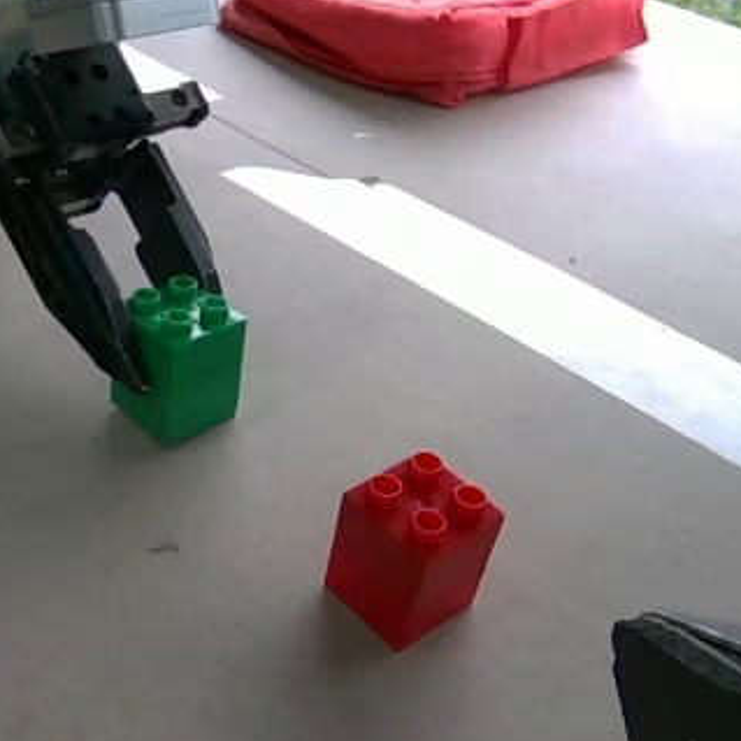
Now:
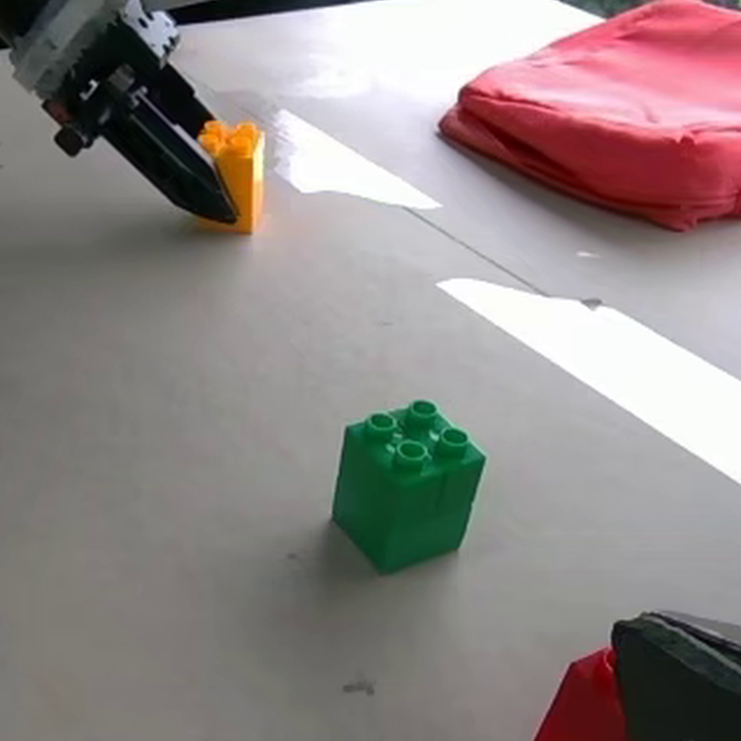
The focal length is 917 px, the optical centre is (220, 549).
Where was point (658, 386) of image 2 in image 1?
[431, 252]
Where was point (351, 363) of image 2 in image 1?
hidden
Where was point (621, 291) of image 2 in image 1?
[396, 168]
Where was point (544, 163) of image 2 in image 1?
[320, 50]
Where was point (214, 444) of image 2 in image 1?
[11, 343]
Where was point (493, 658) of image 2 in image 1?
[286, 507]
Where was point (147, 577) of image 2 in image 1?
out of view
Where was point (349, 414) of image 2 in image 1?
hidden
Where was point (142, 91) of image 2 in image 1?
moved
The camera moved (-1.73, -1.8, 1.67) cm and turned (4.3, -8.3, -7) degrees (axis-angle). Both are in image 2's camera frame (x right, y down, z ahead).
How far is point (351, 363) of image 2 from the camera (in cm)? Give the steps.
In image 1: hidden, so can't triangulate
Depth: about 37.7 cm
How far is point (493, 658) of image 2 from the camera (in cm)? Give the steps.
In image 1: (286, 507)
Lens distortion: small
With the camera's turn undone = (286, 507) rotated by (-4.3, 8.3, 7) degrees = (422, 592)
Shift in x = 422 - 493 = -71 px
Pixels from centre = 422 - 220 = 202 px
Depth = (focal length * move right - pixels from centre * move ahead) / shift = (917 * (-1.73) - 202 * 1.67) / (-71) = (-1586.41 - 337.34) / (-71) = -1923.75 / (-71) = 27.1 cm
